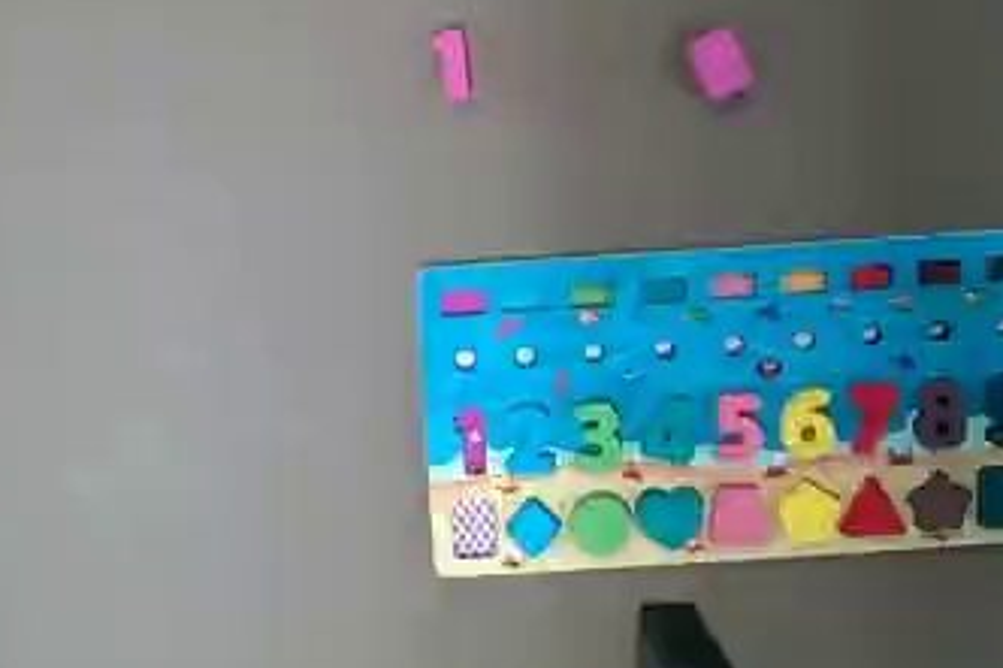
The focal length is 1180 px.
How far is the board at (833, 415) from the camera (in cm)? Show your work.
True size ≈ 17.6 cm
Edge pixels: (823, 244), (842, 551)
Apparent size = √((842 − 823)² + (551 − 244)²) = 308 px
Depth = focal length × true size / apparent size = 1180 × 17.6 / 308 = 67.4 cm
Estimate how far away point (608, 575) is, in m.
0.667
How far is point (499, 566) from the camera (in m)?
0.665
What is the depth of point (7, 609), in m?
0.678
